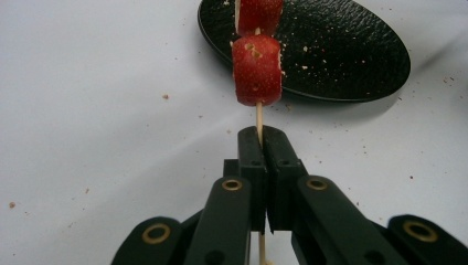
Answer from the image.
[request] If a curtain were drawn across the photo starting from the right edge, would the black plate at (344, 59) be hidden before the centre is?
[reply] yes
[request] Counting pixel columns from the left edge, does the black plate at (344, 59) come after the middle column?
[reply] yes
